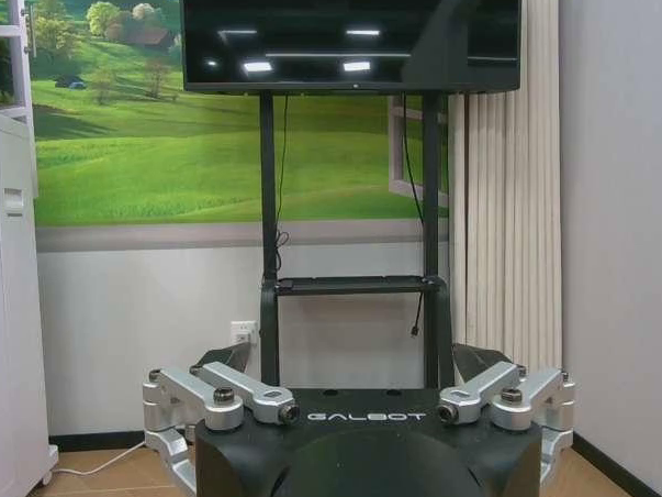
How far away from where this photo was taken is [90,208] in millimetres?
1397

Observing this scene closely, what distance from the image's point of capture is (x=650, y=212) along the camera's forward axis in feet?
3.60

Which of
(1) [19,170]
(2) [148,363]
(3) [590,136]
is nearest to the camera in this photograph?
(1) [19,170]

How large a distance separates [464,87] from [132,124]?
41.18 inches

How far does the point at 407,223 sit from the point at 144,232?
892 mm

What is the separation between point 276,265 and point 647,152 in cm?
106.2

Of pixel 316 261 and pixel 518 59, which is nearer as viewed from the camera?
pixel 518 59

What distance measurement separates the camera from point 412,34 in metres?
1.21

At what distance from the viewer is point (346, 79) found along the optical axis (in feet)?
3.96

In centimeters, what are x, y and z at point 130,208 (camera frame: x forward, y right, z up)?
(141.0, -66.2, 13.2)

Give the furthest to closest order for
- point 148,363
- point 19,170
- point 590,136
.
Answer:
point 148,363
point 590,136
point 19,170

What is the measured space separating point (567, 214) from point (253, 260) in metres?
1.05

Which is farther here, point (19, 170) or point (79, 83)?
point (79, 83)

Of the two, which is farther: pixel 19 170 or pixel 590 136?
pixel 590 136

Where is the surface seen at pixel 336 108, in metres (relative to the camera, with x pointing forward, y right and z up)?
(1.451, 0.018, 0.473)

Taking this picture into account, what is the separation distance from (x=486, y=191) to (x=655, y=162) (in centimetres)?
43.8

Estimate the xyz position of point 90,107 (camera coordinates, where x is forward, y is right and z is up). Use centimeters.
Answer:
(137.6, -77.5, 45.5)

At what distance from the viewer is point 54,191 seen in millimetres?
1382

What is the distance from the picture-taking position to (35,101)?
4.455 ft

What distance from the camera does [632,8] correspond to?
1137 millimetres

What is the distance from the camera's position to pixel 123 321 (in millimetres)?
1435

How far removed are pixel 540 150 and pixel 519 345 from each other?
0.64m

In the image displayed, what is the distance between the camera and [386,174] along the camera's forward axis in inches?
58.42
